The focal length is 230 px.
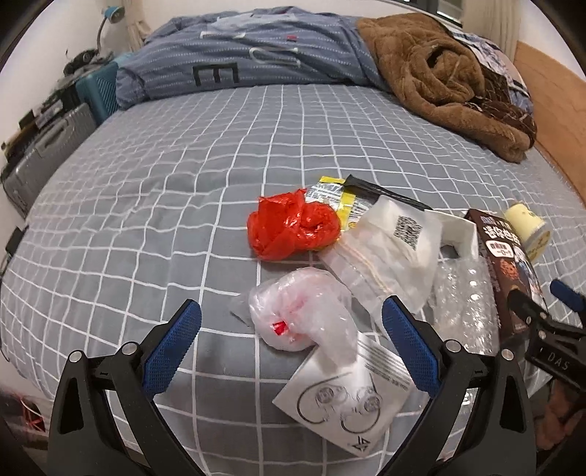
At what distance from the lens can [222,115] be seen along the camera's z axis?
1.464 feet

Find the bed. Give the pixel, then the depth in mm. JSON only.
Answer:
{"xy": [146, 204], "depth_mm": 260}

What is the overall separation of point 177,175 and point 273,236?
0.217 metres

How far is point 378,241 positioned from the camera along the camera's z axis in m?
0.182

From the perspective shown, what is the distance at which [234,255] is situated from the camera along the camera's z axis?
211 mm

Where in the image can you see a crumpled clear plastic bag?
(300, 311)

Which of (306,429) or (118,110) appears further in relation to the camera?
(118,110)

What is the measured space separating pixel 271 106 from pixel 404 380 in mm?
569

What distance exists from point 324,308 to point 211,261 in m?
0.124

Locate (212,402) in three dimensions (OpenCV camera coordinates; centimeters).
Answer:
(-5.8, 12.0, 12.9)

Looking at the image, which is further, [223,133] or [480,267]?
[223,133]

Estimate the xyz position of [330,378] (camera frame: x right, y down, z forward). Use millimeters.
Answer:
(23, 81, 114)

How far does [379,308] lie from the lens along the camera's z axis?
0.163 metres

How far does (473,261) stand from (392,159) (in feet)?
0.729

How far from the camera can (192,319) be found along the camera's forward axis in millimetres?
101

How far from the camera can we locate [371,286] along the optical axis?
0.554ft

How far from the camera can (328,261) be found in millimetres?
191

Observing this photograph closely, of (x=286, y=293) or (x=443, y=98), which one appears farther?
(x=443, y=98)

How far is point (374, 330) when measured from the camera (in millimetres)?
168
